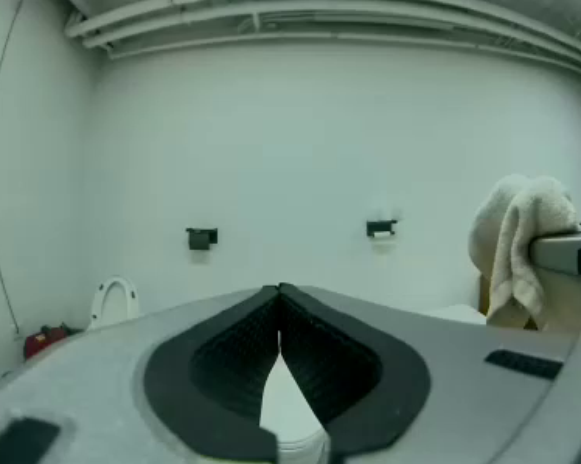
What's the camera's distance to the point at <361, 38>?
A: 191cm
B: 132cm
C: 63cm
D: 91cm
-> B: 132cm
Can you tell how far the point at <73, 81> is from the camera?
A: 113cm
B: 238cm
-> A: 113cm
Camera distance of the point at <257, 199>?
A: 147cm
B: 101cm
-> A: 147cm
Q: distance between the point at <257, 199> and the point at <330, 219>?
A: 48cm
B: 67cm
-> A: 48cm
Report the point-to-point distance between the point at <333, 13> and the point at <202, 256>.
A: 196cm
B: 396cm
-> A: 196cm
